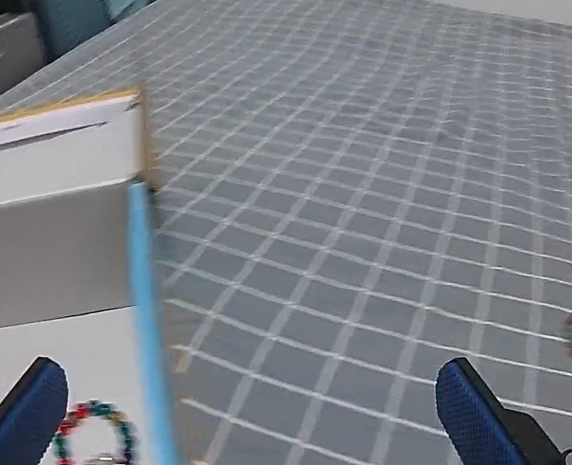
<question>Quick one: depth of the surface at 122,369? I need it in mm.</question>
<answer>310 mm</answer>
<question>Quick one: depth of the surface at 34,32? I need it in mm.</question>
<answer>879 mm</answer>
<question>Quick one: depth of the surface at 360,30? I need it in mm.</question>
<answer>911 mm</answer>
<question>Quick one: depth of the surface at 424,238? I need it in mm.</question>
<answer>438 mm</answer>
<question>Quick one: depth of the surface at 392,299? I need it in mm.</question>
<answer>373 mm</answer>
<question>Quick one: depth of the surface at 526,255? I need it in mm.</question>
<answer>417 mm</answer>
